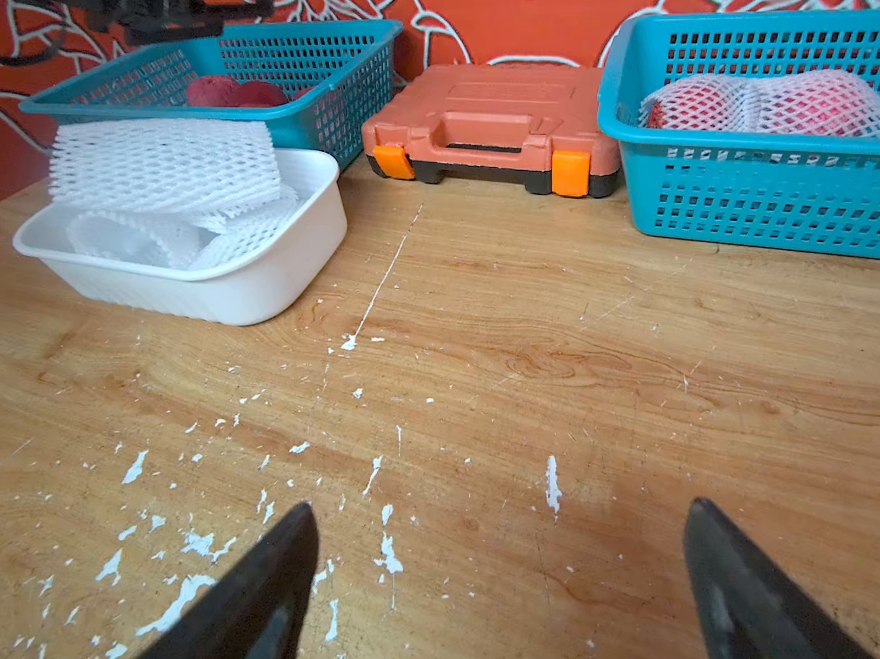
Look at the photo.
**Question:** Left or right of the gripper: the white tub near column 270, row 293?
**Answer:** The side of the gripper that the white tub near column 270, row 293 is on is the left.

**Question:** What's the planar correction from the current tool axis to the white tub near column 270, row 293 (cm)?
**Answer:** To line the gripper up with the white tub near column 270, row 293 in its own frame, it should move 18.0cm left and 7.3cm down.

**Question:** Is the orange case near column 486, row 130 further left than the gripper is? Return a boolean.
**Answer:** True

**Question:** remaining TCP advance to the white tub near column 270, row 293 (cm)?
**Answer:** In the gripper's forward direction, the gap from the tips to the white tub near column 270, row 293 measures 22.8cm.

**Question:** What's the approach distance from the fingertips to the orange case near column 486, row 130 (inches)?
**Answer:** The forward offset of the orange case near column 486, row 130 from the gripper's fingertips along the gripper's pointing direction is 15.9in.

